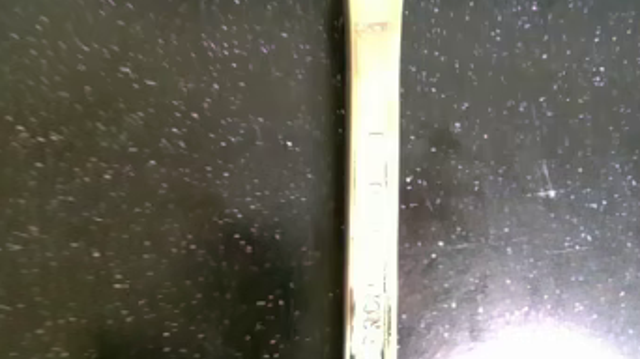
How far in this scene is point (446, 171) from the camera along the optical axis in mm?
157

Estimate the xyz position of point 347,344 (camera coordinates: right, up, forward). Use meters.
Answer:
(0.006, -0.038, 0.141)

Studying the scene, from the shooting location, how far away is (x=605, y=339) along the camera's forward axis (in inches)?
6.08

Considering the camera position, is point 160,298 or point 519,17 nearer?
point 160,298

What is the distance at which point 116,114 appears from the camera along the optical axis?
0.489 feet

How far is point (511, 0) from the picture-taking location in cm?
16.5

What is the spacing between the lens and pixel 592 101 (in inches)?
6.42

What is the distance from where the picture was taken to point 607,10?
16.7cm

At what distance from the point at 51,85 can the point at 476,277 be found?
11.7 cm

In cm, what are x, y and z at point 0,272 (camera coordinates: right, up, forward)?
(-7.9, -2.3, 14.0)

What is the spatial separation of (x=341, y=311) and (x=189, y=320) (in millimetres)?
37

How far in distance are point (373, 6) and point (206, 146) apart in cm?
5.3

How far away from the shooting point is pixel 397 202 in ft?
0.504

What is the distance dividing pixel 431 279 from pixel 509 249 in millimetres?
21

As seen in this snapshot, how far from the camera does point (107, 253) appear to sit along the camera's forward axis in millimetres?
144

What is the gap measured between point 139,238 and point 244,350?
38 mm

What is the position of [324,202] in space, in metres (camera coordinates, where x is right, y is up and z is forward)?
(0.001, -0.006, 0.152)

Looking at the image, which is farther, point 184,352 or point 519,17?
point 519,17

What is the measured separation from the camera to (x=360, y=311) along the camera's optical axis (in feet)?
0.462

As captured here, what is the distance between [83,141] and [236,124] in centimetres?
3.9
